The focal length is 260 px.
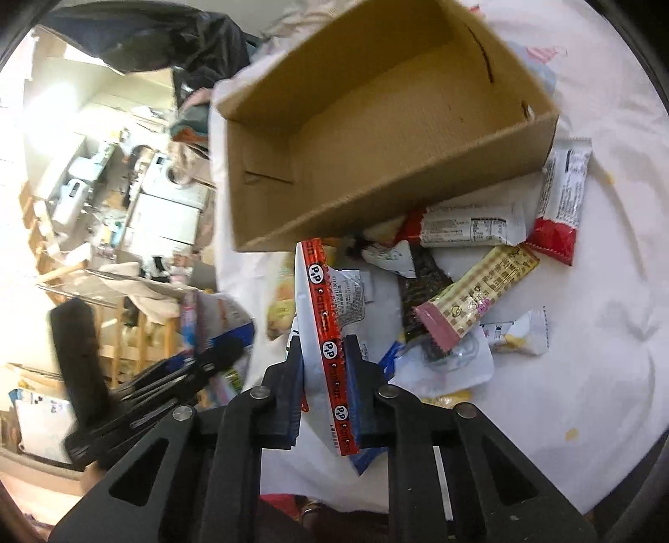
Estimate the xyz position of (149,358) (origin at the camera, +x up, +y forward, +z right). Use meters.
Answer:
(-0.593, 1.521, -1.291)

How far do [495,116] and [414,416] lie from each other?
0.245 metres

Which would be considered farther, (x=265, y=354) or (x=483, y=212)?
(x=265, y=354)

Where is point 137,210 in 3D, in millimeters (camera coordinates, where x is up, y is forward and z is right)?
(697, 2072, -1916)

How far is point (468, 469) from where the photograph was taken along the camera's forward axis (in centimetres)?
4.5

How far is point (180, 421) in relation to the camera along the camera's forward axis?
0.062 m

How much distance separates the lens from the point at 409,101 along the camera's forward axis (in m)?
0.211

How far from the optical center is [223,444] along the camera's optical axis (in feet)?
0.178

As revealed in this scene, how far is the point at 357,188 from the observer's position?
0.859 ft

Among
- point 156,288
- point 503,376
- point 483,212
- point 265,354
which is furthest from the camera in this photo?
point 156,288

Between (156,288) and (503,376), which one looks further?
(156,288)

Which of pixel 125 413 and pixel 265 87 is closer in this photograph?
pixel 125 413

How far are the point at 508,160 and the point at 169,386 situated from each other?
0.251 m

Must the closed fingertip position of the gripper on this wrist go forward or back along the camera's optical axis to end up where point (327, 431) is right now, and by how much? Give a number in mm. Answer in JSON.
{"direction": "back", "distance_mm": 25}

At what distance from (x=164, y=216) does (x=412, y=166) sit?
2838 mm

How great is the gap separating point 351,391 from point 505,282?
128 millimetres

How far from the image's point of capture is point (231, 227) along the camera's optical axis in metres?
0.247

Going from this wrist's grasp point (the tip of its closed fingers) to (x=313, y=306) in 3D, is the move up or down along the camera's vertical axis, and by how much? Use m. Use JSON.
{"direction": "up", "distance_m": 0.024}

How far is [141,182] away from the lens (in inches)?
83.95

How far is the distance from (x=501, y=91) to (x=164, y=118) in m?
3.538

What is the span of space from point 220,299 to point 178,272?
2.206 metres

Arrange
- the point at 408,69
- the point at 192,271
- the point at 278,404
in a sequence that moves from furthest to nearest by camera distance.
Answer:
the point at 192,271, the point at 408,69, the point at 278,404

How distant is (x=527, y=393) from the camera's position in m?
0.115

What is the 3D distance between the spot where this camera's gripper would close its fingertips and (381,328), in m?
0.098

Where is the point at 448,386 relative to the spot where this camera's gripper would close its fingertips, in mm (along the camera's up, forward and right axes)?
(-35, 15, 81)

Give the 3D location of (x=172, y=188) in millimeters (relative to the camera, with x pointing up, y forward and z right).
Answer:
(1009, 2399, -1701)

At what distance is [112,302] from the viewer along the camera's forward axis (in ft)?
4.754
